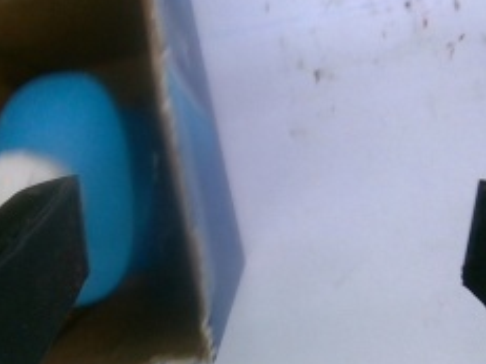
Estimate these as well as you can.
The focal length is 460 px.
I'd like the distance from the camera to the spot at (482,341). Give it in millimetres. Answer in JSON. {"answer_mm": 317}
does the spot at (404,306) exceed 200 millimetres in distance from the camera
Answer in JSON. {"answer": true}
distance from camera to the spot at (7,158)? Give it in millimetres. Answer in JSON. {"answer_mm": 119}
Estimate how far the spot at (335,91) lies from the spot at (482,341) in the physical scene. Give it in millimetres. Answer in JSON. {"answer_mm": 198}
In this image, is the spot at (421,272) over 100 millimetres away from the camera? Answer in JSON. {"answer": true}
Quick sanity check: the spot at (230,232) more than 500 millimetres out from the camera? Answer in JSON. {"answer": false}
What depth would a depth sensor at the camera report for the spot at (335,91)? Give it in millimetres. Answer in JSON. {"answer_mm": 311}
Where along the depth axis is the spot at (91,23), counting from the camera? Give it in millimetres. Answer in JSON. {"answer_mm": 221}
